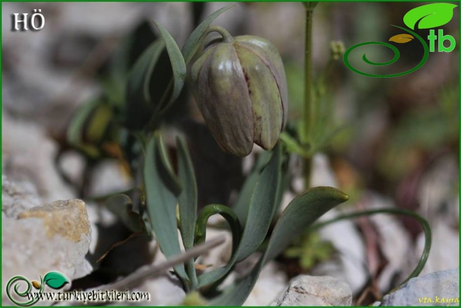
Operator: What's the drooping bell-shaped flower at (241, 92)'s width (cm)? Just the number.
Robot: 2.1
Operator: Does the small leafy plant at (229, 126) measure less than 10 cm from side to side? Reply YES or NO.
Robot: YES.
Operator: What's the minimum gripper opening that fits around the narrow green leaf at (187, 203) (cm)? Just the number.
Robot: 0.4
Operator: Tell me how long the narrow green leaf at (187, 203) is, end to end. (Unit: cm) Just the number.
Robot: 3.6
